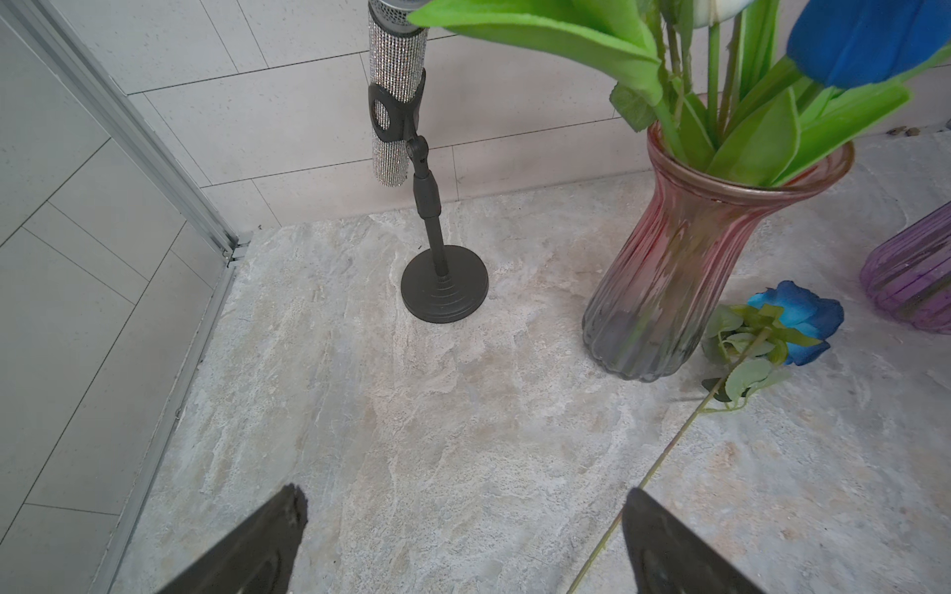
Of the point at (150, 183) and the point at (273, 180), the point at (150, 183) is higher.
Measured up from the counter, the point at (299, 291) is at 0 in.
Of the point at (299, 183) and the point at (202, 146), the point at (202, 146) is higher.
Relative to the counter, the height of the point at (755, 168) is 8 in.
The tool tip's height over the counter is 9 in.
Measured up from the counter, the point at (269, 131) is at 5 in.
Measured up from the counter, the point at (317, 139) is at 4 in.
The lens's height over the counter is 13 in.
